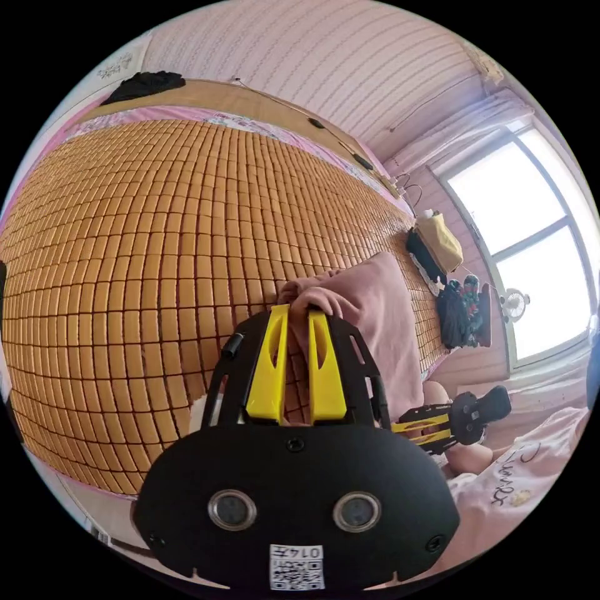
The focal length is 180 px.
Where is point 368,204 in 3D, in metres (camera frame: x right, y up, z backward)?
(0.243, 0.371, -0.559)

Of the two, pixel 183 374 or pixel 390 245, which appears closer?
pixel 183 374

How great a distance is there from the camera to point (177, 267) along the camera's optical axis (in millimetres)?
181

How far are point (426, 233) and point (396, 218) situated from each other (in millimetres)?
212

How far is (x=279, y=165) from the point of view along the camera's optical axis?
0.358 m

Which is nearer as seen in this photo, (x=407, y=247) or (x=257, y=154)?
(x=257, y=154)

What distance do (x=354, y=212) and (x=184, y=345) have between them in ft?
1.713

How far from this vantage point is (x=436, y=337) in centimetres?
54.3

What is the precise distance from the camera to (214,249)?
21.5 cm

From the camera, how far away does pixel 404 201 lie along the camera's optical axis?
3.155 feet

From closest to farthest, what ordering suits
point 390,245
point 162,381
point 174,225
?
point 162,381
point 174,225
point 390,245

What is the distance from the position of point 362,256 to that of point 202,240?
0.349m

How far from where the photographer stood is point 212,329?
7.29 inches

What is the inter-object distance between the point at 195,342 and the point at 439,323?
0.815 m

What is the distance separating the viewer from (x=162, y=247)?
176mm

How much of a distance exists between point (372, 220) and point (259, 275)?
47.9 cm

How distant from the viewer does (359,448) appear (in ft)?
0.141

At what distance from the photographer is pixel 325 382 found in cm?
7.2

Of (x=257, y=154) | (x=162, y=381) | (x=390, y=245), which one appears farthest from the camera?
(x=390, y=245)

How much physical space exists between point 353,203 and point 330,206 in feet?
0.450

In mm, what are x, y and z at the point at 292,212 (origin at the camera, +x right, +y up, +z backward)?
(-21, 186, -324)

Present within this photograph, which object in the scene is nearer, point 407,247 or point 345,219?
point 345,219

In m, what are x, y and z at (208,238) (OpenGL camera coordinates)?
(-0.132, 0.094, -0.215)
